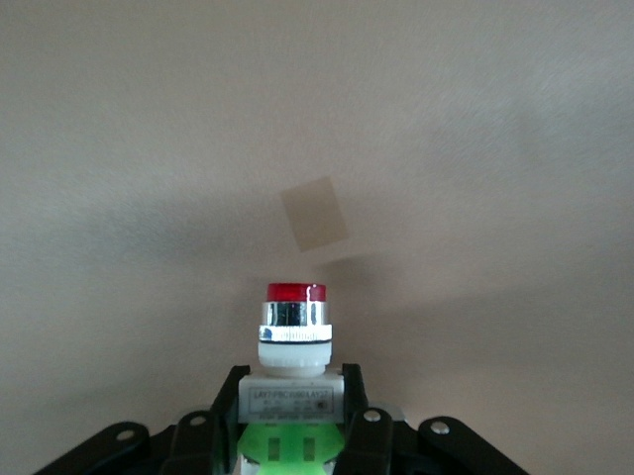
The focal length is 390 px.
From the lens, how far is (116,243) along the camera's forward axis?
0.187m

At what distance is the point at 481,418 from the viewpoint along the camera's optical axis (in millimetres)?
189

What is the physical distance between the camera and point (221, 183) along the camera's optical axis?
17.7cm

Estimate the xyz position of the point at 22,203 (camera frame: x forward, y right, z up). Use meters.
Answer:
(0.186, -0.146, 0.019)

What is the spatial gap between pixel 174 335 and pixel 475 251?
0.152 m

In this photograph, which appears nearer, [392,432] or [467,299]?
[392,432]

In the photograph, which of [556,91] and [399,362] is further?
[399,362]

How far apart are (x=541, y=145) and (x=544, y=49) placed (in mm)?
39

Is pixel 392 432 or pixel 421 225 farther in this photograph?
pixel 421 225

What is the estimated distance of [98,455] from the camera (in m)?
0.099

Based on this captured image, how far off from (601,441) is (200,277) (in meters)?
0.212

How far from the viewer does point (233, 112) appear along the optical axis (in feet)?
0.561

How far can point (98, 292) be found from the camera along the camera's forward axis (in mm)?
192

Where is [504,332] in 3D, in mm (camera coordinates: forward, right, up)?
(180, 87, -43)

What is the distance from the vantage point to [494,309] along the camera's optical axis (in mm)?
179

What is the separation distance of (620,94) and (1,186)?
0.930 feet

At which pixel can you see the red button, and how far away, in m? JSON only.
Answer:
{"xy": [294, 341], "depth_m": 0.144}

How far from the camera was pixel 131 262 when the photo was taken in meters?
0.188
